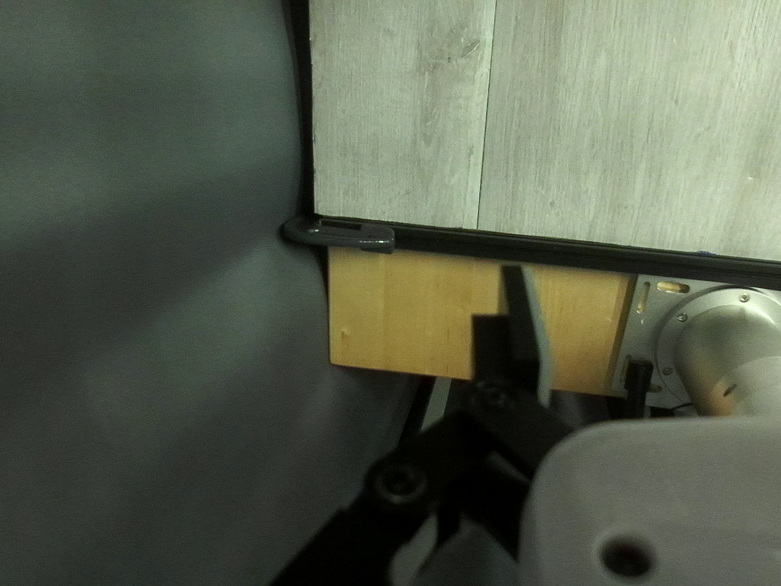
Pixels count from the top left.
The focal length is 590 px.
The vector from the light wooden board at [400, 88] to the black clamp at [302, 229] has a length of 6.0 in.
